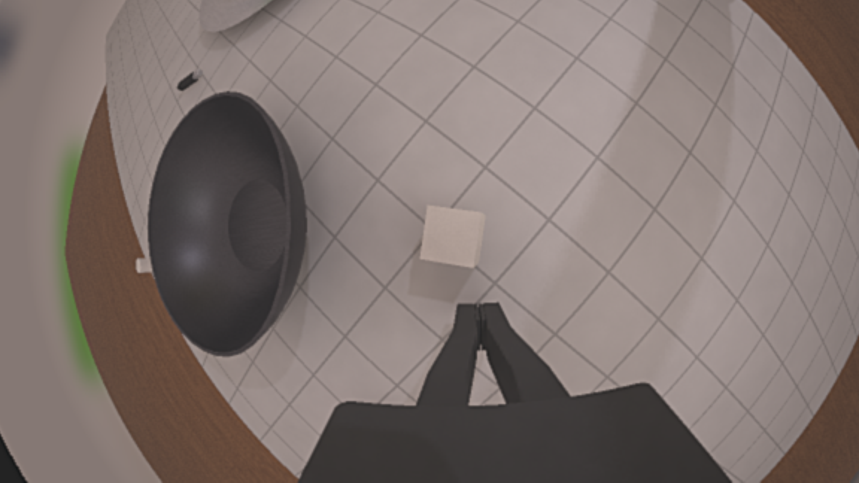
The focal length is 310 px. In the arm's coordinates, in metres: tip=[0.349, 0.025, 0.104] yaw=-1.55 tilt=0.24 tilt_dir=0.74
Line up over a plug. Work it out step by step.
Plug: pixel (190, 79)
Spot straight below the gripper: (481, 311)
Gap right in the image ≈ -0.314 m
Gap up in the image ≈ 0.225 m
Image right, in the arm's axes = (cos(yaw), sin(yaw)) = (cos(-1.55), sin(-1.55)) = (0.021, -1.000)
Image up, in the arm's axes = (-sin(yaw), cos(yaw)) = (1.000, 0.021)
Move = gap right · image right + gap up · image up = -0.314 · (0.021, -1.000) + 0.225 · (1.000, 0.021) = (0.218, 0.319) m
Goal = tip + move = (0.349, 0.025) + (0.218, 0.319) = (0.567, 0.344) m
Distance to move = √(0.218² + 0.319²) = 0.386 m
Already lined up (within 0.02 m)? 0.386 ≥ 0.02, so no
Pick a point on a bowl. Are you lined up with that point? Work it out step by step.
Bowl: pixel (225, 224)
Spot straight below the gripper: (481, 311)
Gap right in the image ≈ -0.217 m
Gap up in the image ≈ 0.059 m
Image right, in the arm's axes = (cos(yaw), sin(yaw)) = (cos(-1.55), sin(-1.55)) = (0.021, -1.000)
Image up, in the arm's axes = (-sin(yaw), cos(yaw)) = (1.000, 0.021)
Move = gap right · image right + gap up · image up = -0.217 · (0.021, -1.000) + 0.059 · (1.000, 0.021) = (0.054, 0.218) m
Goal = tip + move = (0.349, 0.025) + (0.054, 0.218) = (0.403, 0.243) m
Distance to move = √(0.054² + 0.218²) = 0.225 m
Lined up (within 0.02 m)? 0.225 ≥ 0.02, so no
